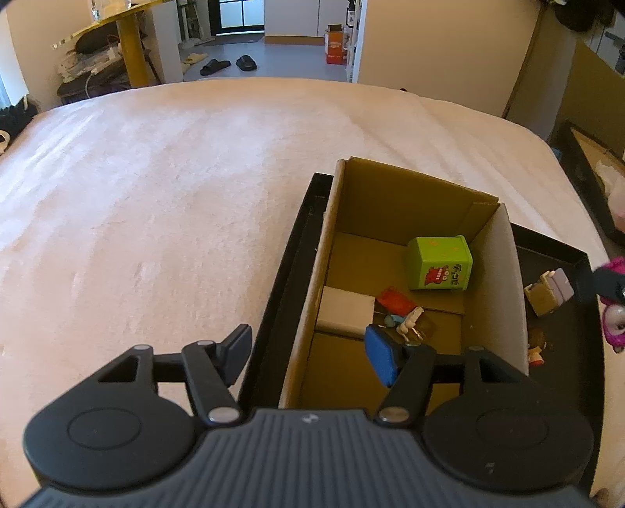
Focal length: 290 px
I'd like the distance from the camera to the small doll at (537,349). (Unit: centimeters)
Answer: approximately 22.0 cm
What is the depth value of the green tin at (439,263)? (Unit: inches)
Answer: approximately 9.1 in
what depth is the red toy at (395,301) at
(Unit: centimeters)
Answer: approximately 24.1 cm
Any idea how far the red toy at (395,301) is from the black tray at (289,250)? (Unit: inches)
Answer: approximately 4.3 in
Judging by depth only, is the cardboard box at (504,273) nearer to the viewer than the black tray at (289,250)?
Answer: yes
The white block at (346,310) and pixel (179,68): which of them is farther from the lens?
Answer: pixel (179,68)
